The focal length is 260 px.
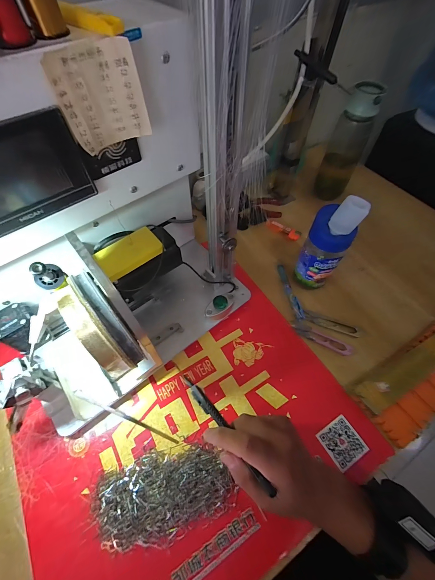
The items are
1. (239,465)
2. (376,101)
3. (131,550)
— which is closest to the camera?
(239,465)

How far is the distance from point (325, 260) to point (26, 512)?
525mm

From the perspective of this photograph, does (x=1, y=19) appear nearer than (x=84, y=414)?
Yes

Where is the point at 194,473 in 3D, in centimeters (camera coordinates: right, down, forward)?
(-2.9, 23.2, 32.6)

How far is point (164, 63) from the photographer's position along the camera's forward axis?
0.816 feet

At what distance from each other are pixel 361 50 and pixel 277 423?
82.7 cm

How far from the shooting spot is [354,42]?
0.59 metres

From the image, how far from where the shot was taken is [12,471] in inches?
13.24

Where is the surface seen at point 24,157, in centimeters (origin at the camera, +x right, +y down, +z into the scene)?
(-16.9, -11.5, 22.5)

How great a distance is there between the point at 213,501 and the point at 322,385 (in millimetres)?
215

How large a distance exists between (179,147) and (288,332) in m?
0.32

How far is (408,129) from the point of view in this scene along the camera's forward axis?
0.78m

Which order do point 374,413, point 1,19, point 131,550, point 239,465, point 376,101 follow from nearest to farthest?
point 1,19 < point 239,465 < point 131,550 < point 374,413 < point 376,101

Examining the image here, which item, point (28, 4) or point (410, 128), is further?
point (410, 128)

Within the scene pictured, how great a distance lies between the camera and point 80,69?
0.21m

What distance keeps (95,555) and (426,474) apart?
4.143ft

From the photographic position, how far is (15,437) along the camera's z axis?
1.159 ft

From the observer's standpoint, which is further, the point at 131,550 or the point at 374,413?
the point at 374,413

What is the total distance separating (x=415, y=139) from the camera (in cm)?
75.0

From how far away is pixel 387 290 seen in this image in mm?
486

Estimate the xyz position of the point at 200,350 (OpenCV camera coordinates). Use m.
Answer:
(-0.028, 0.100, 0.424)

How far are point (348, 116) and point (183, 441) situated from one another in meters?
0.63

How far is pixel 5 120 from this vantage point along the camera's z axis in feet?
0.66
